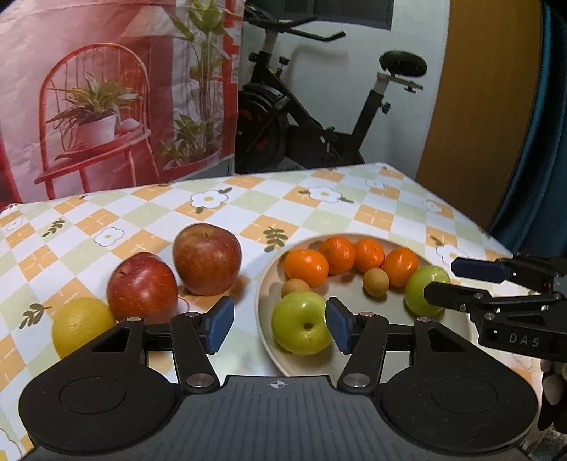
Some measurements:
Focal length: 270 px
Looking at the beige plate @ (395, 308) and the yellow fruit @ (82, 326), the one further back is the beige plate.
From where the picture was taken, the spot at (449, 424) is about 4 cm away.
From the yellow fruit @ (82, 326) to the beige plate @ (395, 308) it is 26 cm.
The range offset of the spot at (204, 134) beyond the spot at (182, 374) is 101 cm.
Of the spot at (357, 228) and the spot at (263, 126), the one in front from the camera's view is the spot at (357, 228).
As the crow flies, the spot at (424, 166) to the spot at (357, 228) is 56 cm.
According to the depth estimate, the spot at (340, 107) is 127 cm from the camera.
